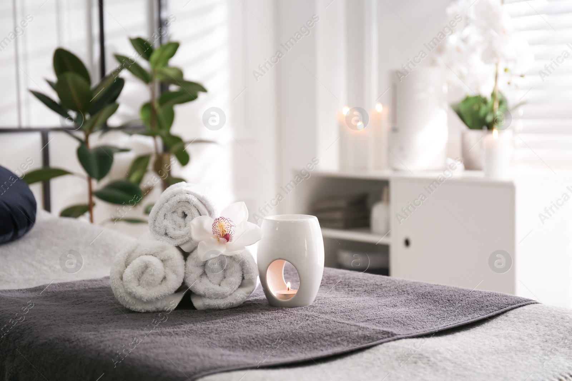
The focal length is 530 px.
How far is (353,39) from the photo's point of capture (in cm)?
261

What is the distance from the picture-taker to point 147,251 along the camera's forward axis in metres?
0.82

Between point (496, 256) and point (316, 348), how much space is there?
123cm

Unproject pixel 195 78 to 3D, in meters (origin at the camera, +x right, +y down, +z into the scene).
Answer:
(-0.41, -0.51, 2.38)

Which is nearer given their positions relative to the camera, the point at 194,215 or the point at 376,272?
the point at 194,215

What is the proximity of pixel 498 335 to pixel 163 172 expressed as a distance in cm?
159

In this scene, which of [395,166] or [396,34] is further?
[396,34]

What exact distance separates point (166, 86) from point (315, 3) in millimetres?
836

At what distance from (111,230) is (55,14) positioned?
949mm

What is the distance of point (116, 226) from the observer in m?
2.12

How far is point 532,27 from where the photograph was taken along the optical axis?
2.07 metres

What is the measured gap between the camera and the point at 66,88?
5.37 feet

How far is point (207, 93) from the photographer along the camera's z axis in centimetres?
243

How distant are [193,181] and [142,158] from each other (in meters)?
0.36

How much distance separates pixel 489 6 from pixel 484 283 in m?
0.94

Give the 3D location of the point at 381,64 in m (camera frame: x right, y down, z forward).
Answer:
(0.46, -0.61, 2.53)

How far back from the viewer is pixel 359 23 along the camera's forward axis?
2570 millimetres

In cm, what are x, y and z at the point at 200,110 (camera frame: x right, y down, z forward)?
(-39, -36, 240)

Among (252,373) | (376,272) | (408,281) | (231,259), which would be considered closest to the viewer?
(252,373)

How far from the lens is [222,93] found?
250cm

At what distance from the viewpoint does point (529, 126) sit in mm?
2117

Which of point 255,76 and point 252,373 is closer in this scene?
point 252,373

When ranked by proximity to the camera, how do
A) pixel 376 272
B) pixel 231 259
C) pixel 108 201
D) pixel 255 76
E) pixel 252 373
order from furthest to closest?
pixel 255 76 > pixel 376 272 > pixel 108 201 > pixel 231 259 > pixel 252 373
